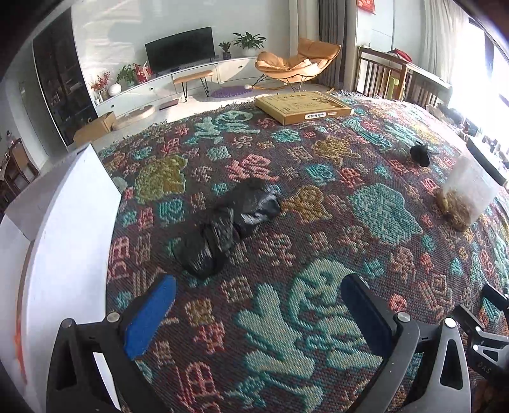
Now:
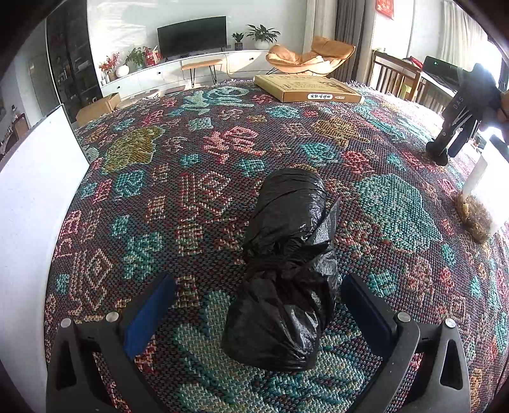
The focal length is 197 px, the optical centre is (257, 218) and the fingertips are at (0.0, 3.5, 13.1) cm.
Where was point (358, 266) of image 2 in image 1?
[355, 258]
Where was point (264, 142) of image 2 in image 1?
[276, 168]
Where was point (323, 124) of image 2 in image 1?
[321, 145]
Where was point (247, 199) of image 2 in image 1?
[273, 218]
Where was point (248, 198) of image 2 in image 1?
[273, 217]
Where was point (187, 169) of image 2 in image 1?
[221, 197]
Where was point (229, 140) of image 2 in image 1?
[248, 169]
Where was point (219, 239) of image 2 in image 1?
[257, 249]
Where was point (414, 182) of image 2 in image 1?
[398, 187]
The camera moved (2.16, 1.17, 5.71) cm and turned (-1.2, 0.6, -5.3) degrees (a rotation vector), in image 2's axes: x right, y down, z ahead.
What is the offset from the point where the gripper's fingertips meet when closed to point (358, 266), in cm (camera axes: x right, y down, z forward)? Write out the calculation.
In image 1: (355, 258)
Lens distortion: too large to triangulate
Depth by eye ≈ 11.7 cm
Right of the camera ≈ 6.8 cm
Down from the camera ≈ 3.2 cm
From the fingertips = (right, down, depth) - fingertips = (6.8, 3.2, 11.7) - (0.0, 3.5, 13.1) = (6.8, -0.3, -1.4) cm
If I closed now, would that point be between the fingertips? no
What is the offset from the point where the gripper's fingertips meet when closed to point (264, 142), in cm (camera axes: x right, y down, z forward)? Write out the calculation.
In image 1: (276, 168)
Lens distortion: too large to triangulate
Depth by eye ≈ 19.8 cm
Right of the camera ≈ 0.8 cm
Down from the camera ≈ -8.1 cm
From the fingertips = (right, down, depth) - fingertips = (0.8, -8.1, 19.8) - (0.0, 3.5, 13.1) = (0.8, -11.6, 6.7) cm
If I closed now, would that point be between the fingertips? no
